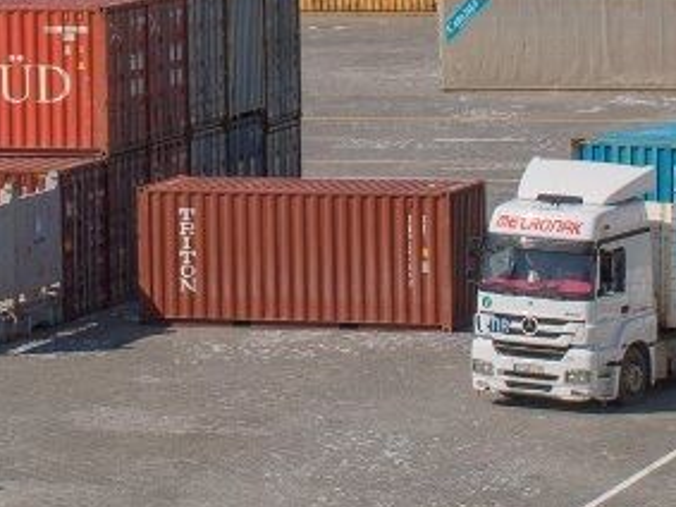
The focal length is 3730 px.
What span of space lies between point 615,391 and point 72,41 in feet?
36.9

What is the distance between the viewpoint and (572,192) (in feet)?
146

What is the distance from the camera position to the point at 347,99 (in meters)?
79.2

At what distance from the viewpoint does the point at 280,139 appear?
5941cm

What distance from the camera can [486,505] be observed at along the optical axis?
130 ft

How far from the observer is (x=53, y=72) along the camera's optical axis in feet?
172

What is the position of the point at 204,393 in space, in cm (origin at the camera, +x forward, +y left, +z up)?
(4650, 167, -174)

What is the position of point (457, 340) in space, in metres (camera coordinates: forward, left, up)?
(50.05, -1.58, -1.16)

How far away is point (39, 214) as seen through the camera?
50.6 meters

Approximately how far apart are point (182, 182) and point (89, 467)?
1012 centimetres

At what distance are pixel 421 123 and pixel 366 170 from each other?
301 inches

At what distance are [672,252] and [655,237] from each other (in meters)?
0.35

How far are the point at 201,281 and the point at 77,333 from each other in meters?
1.85

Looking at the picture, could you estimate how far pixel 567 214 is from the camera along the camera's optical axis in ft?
145

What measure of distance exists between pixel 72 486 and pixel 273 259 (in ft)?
34.4

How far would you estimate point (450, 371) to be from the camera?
4773 cm

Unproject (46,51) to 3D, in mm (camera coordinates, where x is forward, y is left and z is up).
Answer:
(52582, 4119, 2856)

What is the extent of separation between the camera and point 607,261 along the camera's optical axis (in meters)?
44.5
